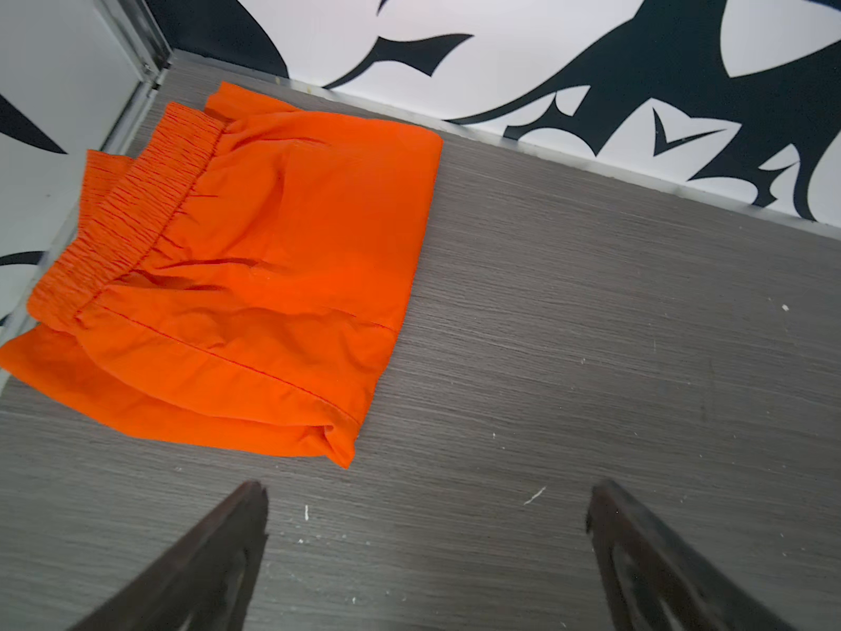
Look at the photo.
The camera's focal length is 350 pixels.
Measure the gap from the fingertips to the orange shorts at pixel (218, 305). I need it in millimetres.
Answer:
about 256 millimetres
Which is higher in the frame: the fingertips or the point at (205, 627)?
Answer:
the fingertips
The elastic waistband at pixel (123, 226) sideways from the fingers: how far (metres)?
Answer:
left 0.24 metres
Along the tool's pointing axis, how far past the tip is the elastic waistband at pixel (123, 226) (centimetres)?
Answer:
about 22 centimetres
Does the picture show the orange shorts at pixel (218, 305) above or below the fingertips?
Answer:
above
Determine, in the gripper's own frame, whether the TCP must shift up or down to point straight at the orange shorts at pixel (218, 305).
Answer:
down
